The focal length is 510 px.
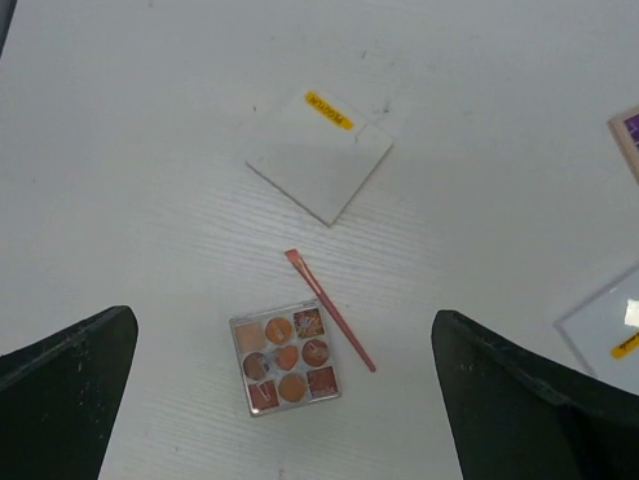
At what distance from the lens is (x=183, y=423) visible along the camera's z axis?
345mm

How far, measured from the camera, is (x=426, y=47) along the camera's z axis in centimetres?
37.7

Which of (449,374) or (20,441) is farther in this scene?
(449,374)

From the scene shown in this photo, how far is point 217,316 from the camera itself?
353mm

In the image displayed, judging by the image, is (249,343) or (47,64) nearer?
(249,343)

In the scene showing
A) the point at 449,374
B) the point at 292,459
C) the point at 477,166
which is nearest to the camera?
the point at 449,374

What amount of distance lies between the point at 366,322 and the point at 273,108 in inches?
6.63

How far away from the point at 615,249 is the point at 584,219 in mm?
30

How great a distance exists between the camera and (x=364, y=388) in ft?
1.15

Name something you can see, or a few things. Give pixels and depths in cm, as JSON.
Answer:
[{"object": "matte white tabletop", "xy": [153, 97], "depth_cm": 36.9}, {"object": "thin pink pencil", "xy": [331, 309], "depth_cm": 35.4}]

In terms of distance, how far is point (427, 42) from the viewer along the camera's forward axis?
377 millimetres

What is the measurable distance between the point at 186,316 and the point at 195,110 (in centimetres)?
14.9

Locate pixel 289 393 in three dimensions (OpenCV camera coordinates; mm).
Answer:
(-21, 106, 345)

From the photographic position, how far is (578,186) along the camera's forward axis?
14.51 inches

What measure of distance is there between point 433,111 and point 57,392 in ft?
1.08

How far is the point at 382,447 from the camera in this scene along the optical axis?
13.66 inches

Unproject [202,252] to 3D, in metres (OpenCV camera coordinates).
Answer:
(-0.083, 0.009, 0.358)

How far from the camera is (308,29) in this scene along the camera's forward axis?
0.38 m
